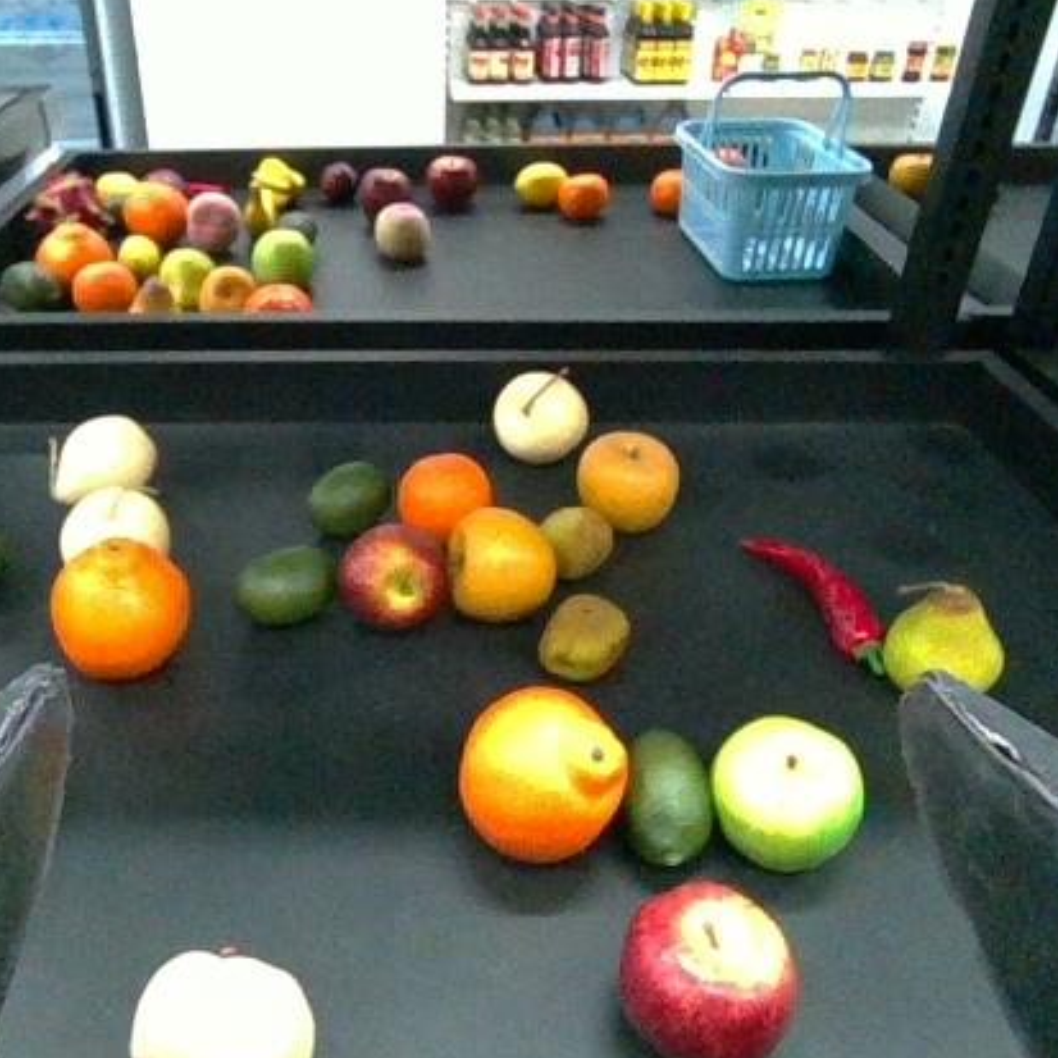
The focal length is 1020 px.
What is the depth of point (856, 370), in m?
1.020
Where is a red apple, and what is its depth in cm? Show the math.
Position in the image: (708, 974)
Endpoints: (624, 948), (796, 1006)
Apparent size = sqrt((796 - 624)**2 + (1006 - 948)**2) = 182 px
Actual size ~ 8.0 cm
Depth = focal length * actual size / apparent size = 1020 * 8.0 / 182 = 44.8 cm
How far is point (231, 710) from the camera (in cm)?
69.6
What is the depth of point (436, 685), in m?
0.714
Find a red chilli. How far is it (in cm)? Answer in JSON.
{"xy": [841, 608], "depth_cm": 75.4}
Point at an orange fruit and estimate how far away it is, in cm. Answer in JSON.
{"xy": [544, 772], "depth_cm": 55.4}
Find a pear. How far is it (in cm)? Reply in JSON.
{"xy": [946, 636], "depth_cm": 68.2}
